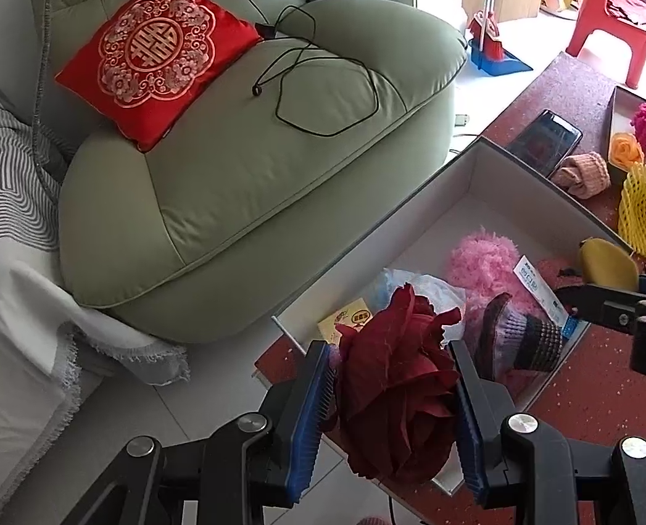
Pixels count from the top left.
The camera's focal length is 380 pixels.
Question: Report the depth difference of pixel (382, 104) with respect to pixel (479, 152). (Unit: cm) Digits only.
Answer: 31.1

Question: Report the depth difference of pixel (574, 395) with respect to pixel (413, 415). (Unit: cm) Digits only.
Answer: 22.6

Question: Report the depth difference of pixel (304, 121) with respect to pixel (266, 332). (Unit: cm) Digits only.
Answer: -33.6

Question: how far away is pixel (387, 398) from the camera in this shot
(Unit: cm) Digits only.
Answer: 9.2

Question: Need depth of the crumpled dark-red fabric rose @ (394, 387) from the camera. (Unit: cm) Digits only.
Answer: 9.1

